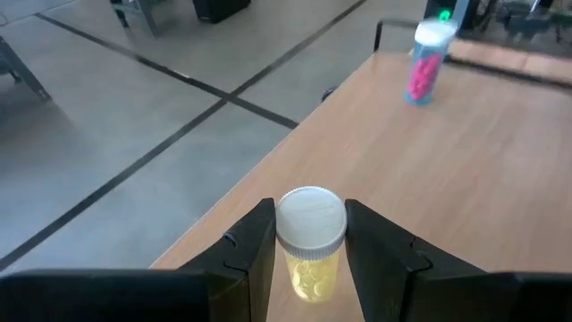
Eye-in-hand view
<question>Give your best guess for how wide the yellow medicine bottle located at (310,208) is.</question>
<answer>Approximately 2.0 cm</answer>
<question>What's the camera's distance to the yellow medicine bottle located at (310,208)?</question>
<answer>Approximately 10.3 cm</answer>
